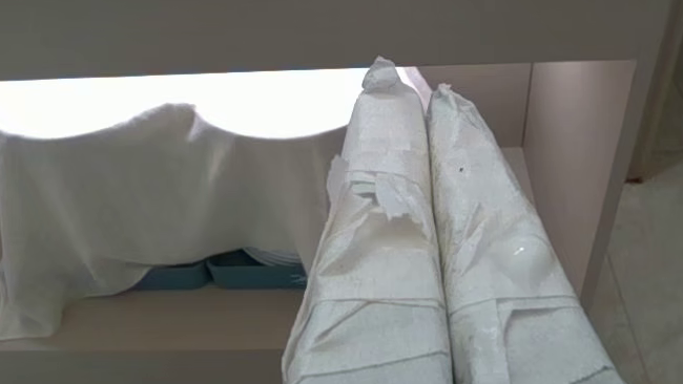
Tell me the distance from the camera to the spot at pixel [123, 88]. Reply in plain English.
The camera is 76.8 cm from the spot at pixel [123, 88].
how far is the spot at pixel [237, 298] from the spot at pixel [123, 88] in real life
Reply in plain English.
Just about 29.1 cm.
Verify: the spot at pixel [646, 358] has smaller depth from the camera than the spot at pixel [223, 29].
No
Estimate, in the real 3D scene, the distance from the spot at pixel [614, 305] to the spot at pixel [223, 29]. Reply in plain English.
They're about 102.8 cm apart.
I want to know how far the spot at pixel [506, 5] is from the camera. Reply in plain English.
Depth: 47.8 cm.
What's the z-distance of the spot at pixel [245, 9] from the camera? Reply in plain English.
The camera is 48.9 cm from the spot at pixel [245, 9].
